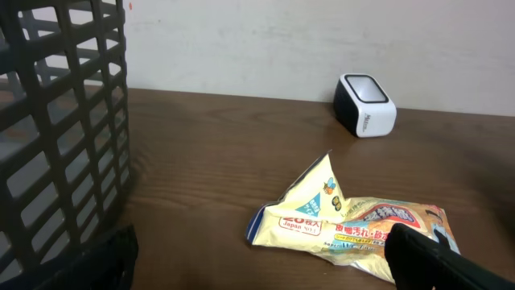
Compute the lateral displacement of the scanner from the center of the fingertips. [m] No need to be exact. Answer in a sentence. The lateral shift required before the jaws line up with the scanner is 0.20m to the right.
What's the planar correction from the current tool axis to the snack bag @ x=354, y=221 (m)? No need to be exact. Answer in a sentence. To center the snack bag @ x=354, y=221 on the tool axis, the gripper moves 0.09m to the right and 0.10m down.
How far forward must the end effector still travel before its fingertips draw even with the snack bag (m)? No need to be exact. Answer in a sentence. The snack bag lies ahead of the gripper tips, along the gripper axis, by 0.12m.
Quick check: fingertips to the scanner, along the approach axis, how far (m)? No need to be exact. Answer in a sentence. Moving straight along its axis, the tool tip reaches the level of the scanner after 0.39m.
